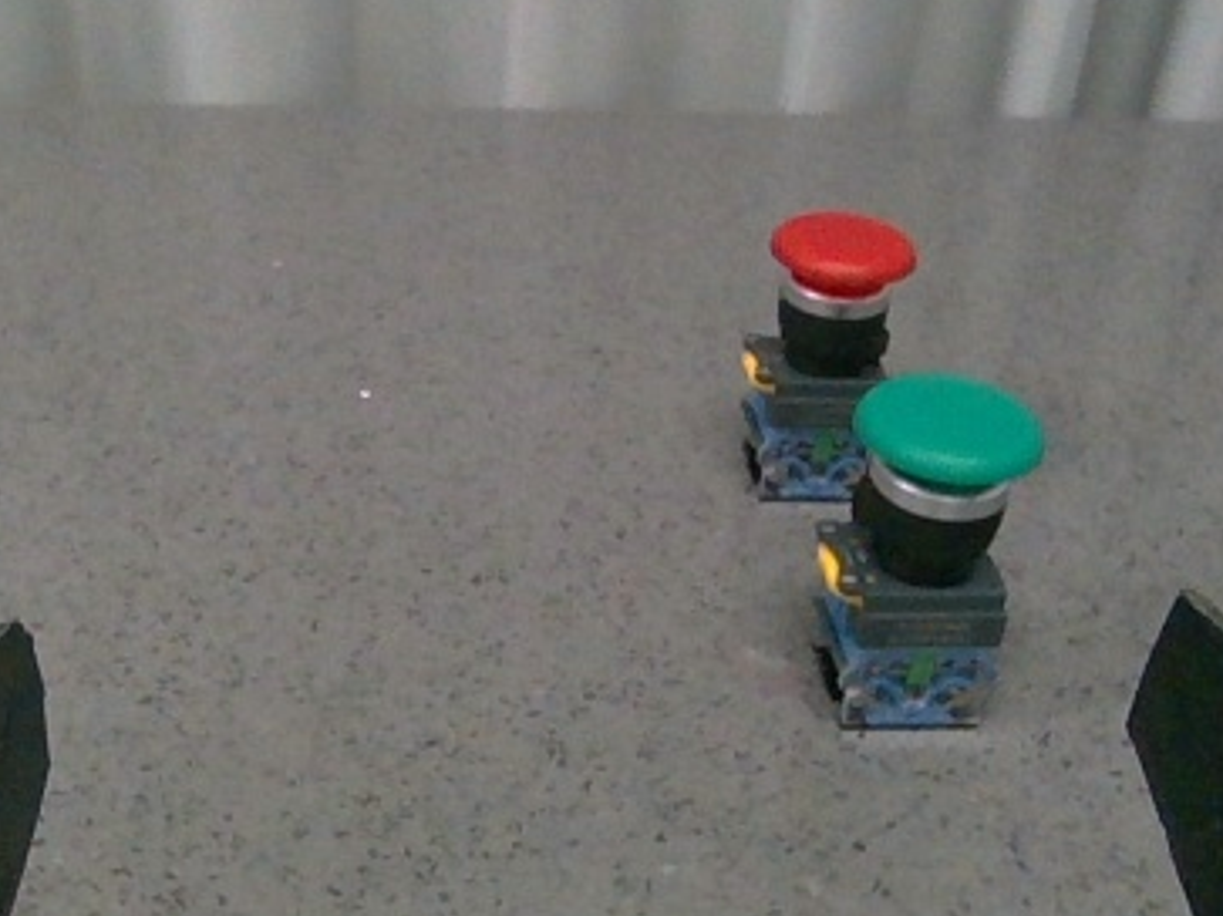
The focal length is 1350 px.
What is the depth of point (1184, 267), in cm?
52.7
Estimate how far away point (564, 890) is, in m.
0.266
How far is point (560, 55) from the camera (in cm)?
67.4
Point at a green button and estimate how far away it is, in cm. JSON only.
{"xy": [961, 436], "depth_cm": 27.6}
